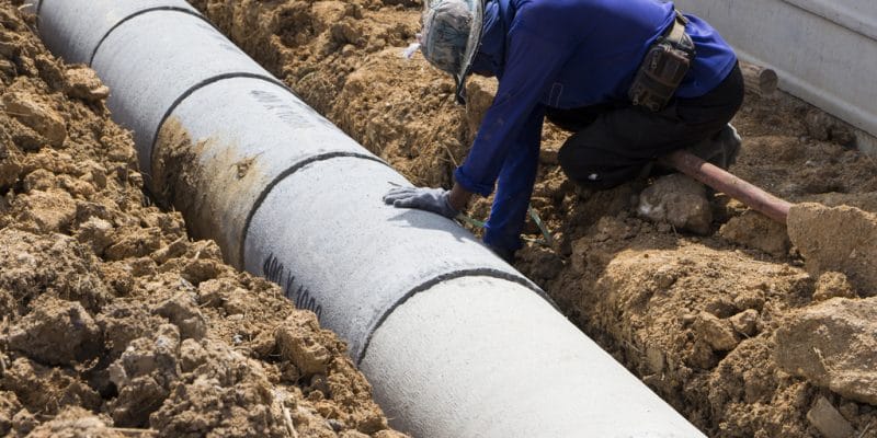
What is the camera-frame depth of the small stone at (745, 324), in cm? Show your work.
Edges: (728, 319), (759, 319)
True span parallel to the image plane ≈ 11.2 cm
Apparent span = 759 - 728 = 31 px
Focal length ≈ 1060 px
Depth = focal length · true span / apparent span = 1060 · 11.2 / 31 = 383.0 cm
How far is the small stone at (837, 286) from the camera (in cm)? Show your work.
Edges: (812, 295), (856, 291)
True span parallel to the image plane ≈ 15.6 cm
Apparent span = √((856 - 812)² + (295 - 291)²) = 44 px
Depth = focal length · true span / apparent span = 1060 · 15.6 / 44 = 375.8 cm
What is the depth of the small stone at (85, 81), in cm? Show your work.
Edges: (64, 86), (107, 87)
True span parallel to the image plane ≈ 21.9 cm
Apparent span = √((107 - 64)² + (87 - 86)²) = 43 px
Depth = focal length · true span / apparent span = 1060 · 21.9 / 43 = 539.9 cm
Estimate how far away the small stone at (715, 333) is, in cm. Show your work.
Edges: (696, 315), (734, 348)
True span parallel to the image plane ≈ 18.4 cm
Apparent span = √((734 - 696)² + (348 - 315)²) = 50 px
Depth = focal length · true span / apparent span = 1060 · 18.4 / 50 = 390.1 cm
